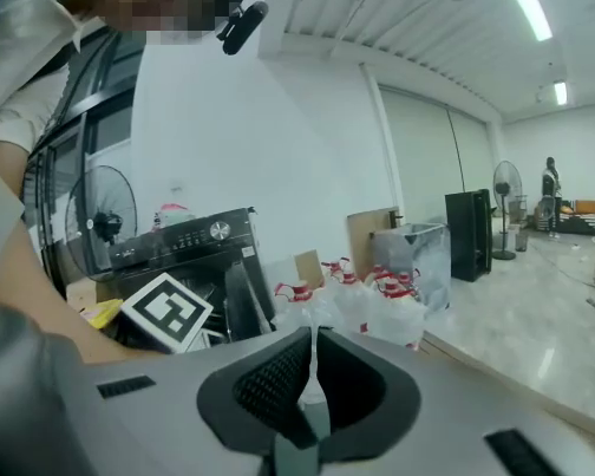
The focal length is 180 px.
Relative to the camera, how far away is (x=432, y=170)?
207.7 cm

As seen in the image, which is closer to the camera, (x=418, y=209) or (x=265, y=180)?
(x=265, y=180)

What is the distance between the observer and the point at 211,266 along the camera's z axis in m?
0.623

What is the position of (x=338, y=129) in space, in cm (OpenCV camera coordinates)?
(36.9, -103.6, 152.1)

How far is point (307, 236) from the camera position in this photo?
153.3cm

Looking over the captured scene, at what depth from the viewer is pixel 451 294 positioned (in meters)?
1.427

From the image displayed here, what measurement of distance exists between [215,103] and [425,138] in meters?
2.671

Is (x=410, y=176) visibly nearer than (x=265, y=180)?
No

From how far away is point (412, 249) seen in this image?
1.122 meters

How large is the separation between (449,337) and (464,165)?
304.1 cm

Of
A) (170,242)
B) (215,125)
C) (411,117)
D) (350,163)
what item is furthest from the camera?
(411,117)

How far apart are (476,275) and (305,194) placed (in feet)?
7.158

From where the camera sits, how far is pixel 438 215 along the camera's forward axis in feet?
7.093

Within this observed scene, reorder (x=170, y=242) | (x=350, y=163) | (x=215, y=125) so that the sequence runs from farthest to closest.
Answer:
(x=350, y=163)
(x=215, y=125)
(x=170, y=242)

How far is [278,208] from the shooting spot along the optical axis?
146.5cm

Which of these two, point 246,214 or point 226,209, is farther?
point 226,209

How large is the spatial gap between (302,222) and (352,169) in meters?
0.703

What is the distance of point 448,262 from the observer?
1226 mm

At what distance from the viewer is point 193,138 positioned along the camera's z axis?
1277 millimetres

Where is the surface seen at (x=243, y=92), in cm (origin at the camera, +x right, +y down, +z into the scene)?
(-50.1, -127.1, 131.4)

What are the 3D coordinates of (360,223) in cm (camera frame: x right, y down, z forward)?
(58.7, -13.3, 160.2)

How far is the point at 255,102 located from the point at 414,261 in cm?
183.9

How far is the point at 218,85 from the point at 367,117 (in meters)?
1.475
